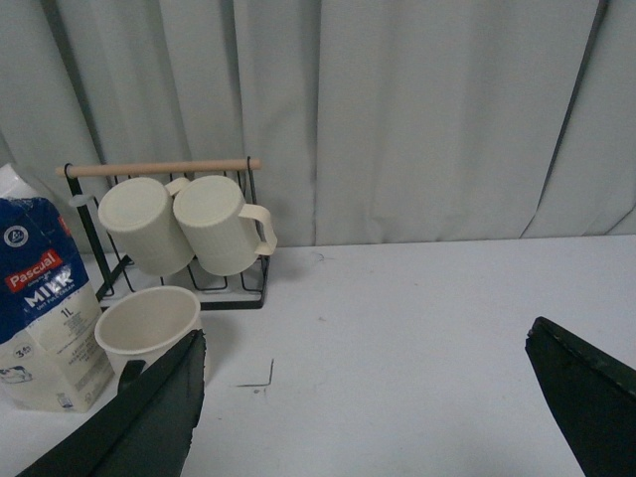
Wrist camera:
Tell me how far into the scene point (x=437, y=283) sits, measured from the camera.
A) 796mm
B) 548mm
-> B
Tell me how far into the scene the milk near (x=45, y=309) sits, measured from the camera.
A) 332mm
B) 168mm
-> A
Tell me how far into the scene the cup near (x=150, y=322) sits, measured from the camera.
A) 422mm
B) 1445mm
C) 781mm
D) 228mm
-> A
Tell me how far into the scene point (x=334, y=392) sits, measured from the camera.
A) 112mm
B) 211mm
C) 396mm
-> C
Tell me how far into the scene point (x=165, y=299) sits, measured from the camera.
A) 803mm
B) 417mm
-> B
Tell me how far into the scene point (x=227, y=444) sits, measured from the camera.
A) 115mm
B) 201mm
C) 351mm
D) 612mm
-> C
